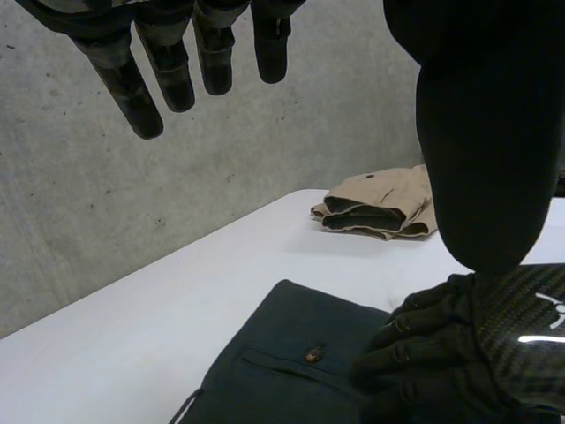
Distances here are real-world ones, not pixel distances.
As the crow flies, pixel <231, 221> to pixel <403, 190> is 44.3 centimeters.
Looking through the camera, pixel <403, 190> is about 58.0 centimeters away.
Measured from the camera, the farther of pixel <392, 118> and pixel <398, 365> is pixel <392, 118>.
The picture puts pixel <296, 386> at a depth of 31.3 centimeters.
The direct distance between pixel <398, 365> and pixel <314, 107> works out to 92.2 centimeters.
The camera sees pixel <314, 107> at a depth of 106.2 centimeters.
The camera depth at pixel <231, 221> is 87.1 centimeters.
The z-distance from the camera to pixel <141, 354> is 43.4 centimeters.
